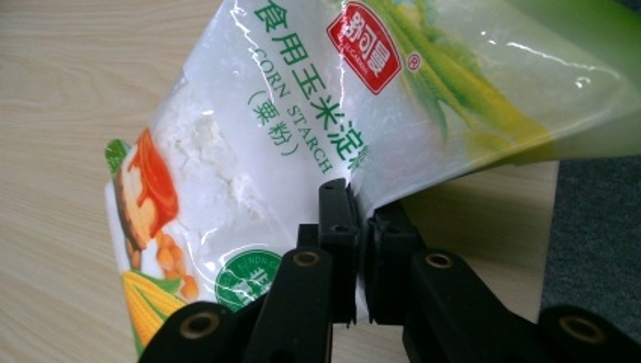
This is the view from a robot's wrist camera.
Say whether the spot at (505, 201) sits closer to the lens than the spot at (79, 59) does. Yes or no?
Yes.
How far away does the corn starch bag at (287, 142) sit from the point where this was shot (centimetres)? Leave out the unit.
11.3
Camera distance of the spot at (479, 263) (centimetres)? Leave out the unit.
12.0
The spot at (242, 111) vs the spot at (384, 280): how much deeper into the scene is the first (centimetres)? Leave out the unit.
5.6
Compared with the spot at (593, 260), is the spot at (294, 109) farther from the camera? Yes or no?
No.
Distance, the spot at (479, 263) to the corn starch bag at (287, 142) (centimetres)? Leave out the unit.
8.2
